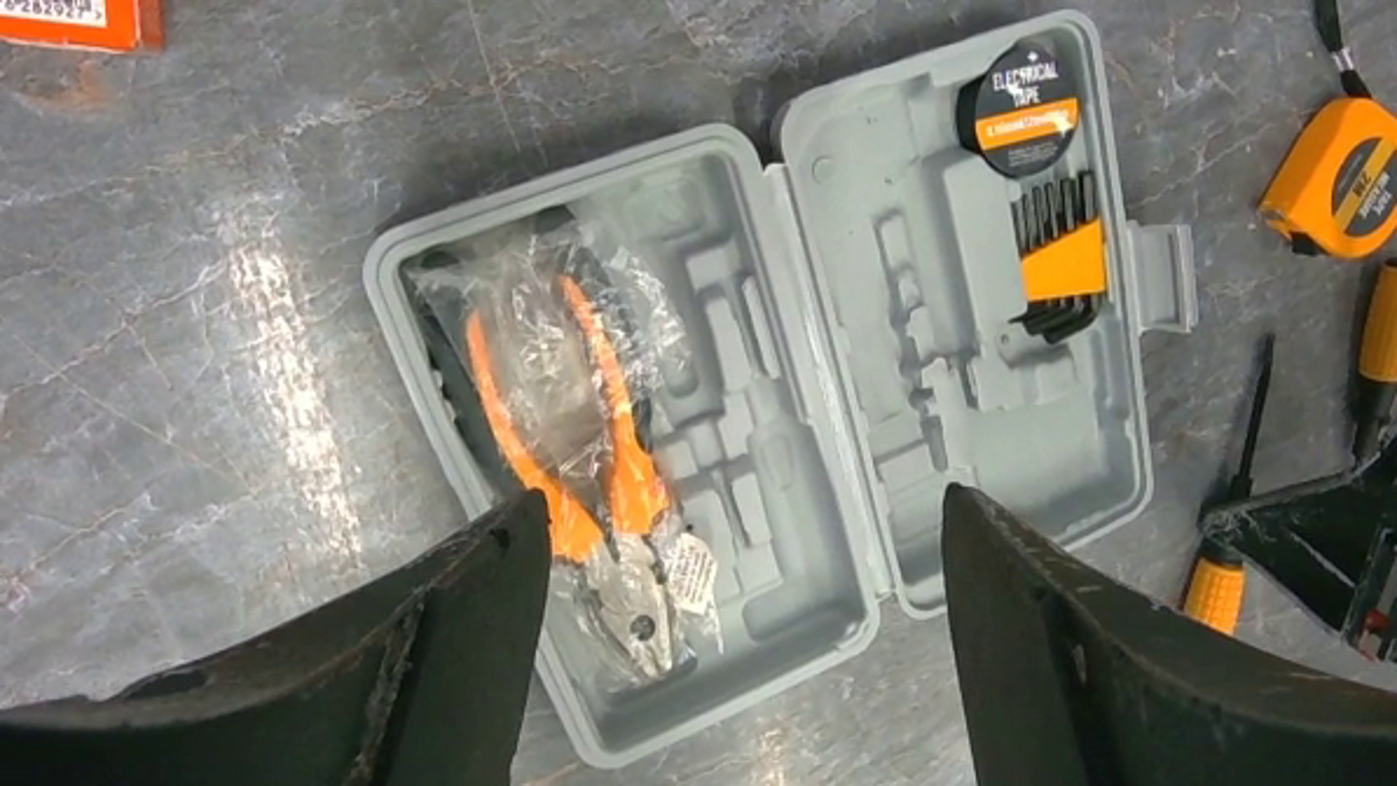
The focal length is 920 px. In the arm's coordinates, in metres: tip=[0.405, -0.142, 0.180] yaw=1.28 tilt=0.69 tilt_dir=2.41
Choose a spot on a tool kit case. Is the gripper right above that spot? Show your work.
Tool kit case: pixel (817, 440)
Spot straight below the gripper: (592, 347)
Offset right in the image ≈ 0.077 m
Offset up in the image ≈ -0.041 m
Image right, in the arm's axes = (cos(yaw), sin(yaw)) = (cos(1.28), sin(1.28)) = (0.287, 0.958)
Image up, in the arm's axes = (-sin(yaw), cos(yaw)) = (-0.958, 0.287)
Move = offset right · image right + offset up · image up = 0.077 · (0.287, 0.958) + (-0.041) · (-0.958, 0.287) = (0.061, 0.062) m
Target = tip + move = (0.405, -0.142) + (0.061, 0.062) = (0.466, -0.080) m
Length of the move = √(0.061² + 0.062²) = 0.087 m
Lined up (within 0.02 m)? 0.087 ≥ 0.02, so no
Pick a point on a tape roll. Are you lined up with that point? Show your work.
Tape roll: pixel (1021, 90)
Spot straight below the gripper: (592, 347)
Offset right in the image ≈ 0.150 m
Offset up in the image ≈ 0.077 m
Image right, in the arm's axes = (cos(yaw), sin(yaw)) = (cos(1.28), sin(1.28)) = (0.287, 0.958)
Image up, in the arm's axes = (-sin(yaw), cos(yaw)) = (-0.958, 0.287)
Move = offset right · image right + offset up · image up = 0.150 · (0.287, 0.958) + 0.077 · (-0.958, 0.287) = (-0.031, 0.166) m
Target = tip + move = (0.405, -0.142) + (-0.031, 0.166) = (0.374, 0.024) m
Length of the move = √((-0.031)² + 0.166²) = 0.169 m
Lined up (within 0.02 m)? 0.169 ≥ 0.02, so no
